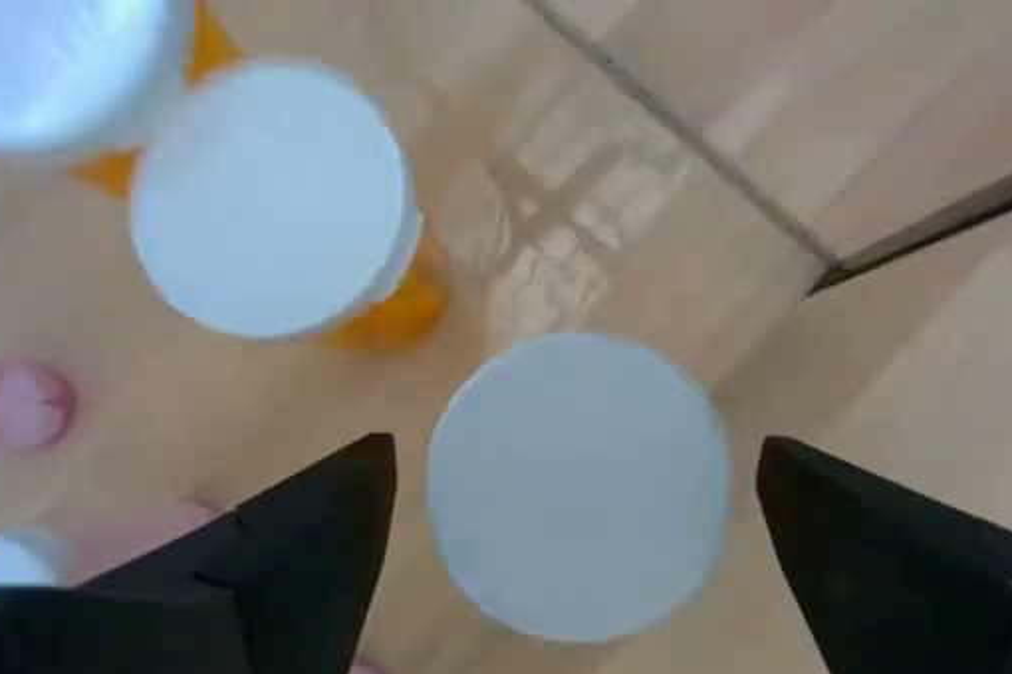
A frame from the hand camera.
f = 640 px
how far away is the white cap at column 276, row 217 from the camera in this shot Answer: 10.2 cm.
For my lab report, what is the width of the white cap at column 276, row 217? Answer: 4.5 cm.
